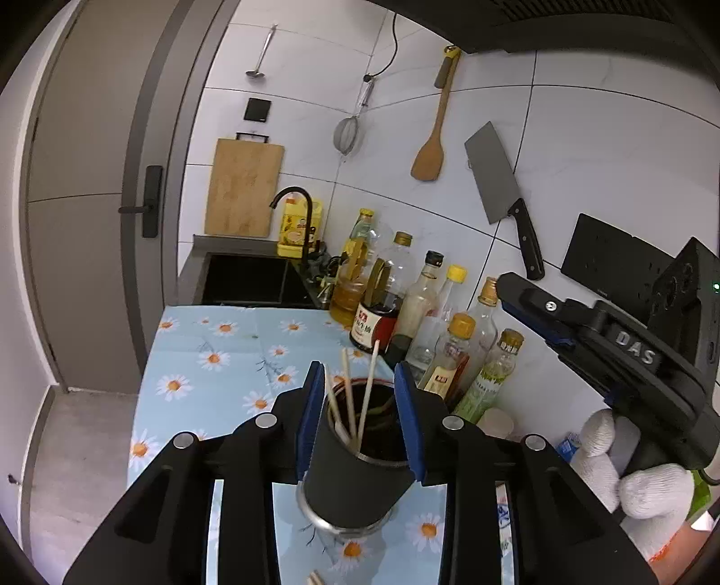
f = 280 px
Prompt: which one closer to camera, the spot at (270,272) or the spot at (473,159)? Answer in JSON.
Response: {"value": "spot at (473,159)"}

Prompt: is the spot at (567,255) closer than 20 centimetres to the camera
Answer in JSON.
Response: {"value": false}

Prompt: Which has the larger depth value, the spot at (508,246) or the spot at (261,94)? Answer in JSON.
Response: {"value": "spot at (261,94)"}

Prompt: distance from the spot at (508,246) to the spot at (261,94)? (in centimetres) Answer in JSON.
Response: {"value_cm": 96.0}

Prompt: Which is at less depth: the spot at (209,329) or the spot at (313,89)? Answer in JSON.
Response: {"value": "spot at (209,329)"}

Prompt: How far off is the spot at (473,159) from the spot at (567,255)? (in centimetres) Answer in JSON.
Response: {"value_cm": 25.2}

Prompt: Can you estimate how far the spot at (209,329) is from the spot at (270,272)? (in centimetres) Answer in JSON.
Response: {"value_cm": 53.2}

